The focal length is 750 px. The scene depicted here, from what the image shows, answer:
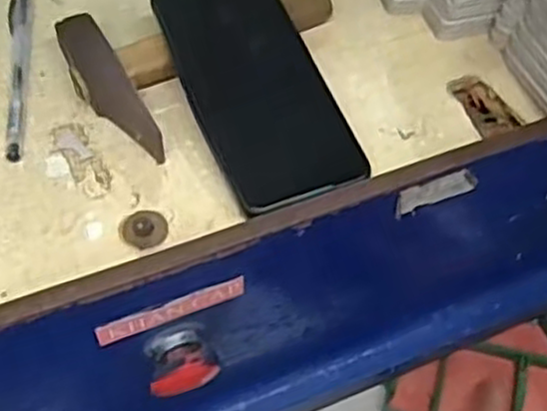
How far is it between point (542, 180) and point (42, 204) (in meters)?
0.349

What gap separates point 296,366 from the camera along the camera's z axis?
543mm

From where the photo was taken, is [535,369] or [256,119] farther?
[535,369]

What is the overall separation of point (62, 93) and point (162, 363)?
16.9 centimetres

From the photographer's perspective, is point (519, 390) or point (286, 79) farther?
point (519, 390)

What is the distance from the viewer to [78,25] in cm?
44.6

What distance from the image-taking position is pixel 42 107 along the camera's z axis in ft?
1.437

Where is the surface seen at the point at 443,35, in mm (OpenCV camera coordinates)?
(111, -111, 485)

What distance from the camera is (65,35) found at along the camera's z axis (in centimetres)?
44.5

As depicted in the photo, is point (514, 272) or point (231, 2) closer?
point (231, 2)

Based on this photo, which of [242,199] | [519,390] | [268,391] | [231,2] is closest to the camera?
[242,199]

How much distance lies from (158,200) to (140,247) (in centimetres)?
3.1

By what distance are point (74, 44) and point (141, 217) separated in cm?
12.6

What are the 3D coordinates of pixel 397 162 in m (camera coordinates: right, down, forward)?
(0.070, -0.025, 0.421)

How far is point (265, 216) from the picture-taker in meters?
0.385

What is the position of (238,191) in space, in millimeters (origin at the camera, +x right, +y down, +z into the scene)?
(-19, -8, 392)

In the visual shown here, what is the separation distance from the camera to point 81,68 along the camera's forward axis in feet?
1.421

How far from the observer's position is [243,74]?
1.373ft

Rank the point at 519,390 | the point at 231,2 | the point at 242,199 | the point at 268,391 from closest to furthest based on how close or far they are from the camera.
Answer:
the point at 242,199 < the point at 231,2 < the point at 268,391 < the point at 519,390

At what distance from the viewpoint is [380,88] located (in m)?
0.455

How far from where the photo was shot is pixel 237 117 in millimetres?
407

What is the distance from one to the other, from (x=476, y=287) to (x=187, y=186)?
27.1cm

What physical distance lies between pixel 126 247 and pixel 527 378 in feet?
1.321
